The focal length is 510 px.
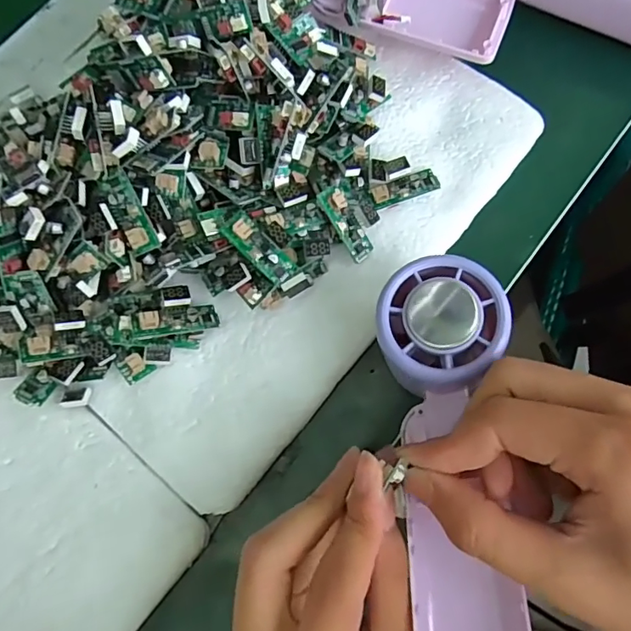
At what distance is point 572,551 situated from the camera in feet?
0.53

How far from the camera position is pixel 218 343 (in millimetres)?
267

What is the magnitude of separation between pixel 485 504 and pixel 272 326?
13.4 cm

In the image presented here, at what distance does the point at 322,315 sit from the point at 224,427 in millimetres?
71

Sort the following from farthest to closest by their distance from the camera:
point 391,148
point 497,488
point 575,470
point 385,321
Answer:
1. point 391,148
2. point 385,321
3. point 497,488
4. point 575,470

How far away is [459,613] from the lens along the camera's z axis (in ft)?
0.65

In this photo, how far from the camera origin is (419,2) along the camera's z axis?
10.67 inches

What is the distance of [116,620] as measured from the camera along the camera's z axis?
25.1cm

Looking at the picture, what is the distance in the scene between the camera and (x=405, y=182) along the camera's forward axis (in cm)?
26.3

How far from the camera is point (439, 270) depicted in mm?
215

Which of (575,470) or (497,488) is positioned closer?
(575,470)

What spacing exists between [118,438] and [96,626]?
3.13 inches

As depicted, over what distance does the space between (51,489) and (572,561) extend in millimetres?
230

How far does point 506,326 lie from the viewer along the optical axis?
202mm

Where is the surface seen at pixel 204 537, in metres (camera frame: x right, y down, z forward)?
(-0.050, 0.104, 0.256)

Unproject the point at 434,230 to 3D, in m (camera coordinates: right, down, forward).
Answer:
(0.063, -0.045, 0.263)

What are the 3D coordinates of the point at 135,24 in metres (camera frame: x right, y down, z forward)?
(-0.089, -0.146, 0.263)

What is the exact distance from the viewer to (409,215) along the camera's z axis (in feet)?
0.87

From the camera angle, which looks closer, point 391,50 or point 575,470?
point 575,470

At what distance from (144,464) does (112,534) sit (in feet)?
0.11

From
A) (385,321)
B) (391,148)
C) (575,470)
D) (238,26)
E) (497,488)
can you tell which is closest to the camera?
(575,470)

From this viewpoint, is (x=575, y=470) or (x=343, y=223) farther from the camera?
(x=343, y=223)

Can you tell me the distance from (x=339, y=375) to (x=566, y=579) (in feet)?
0.44
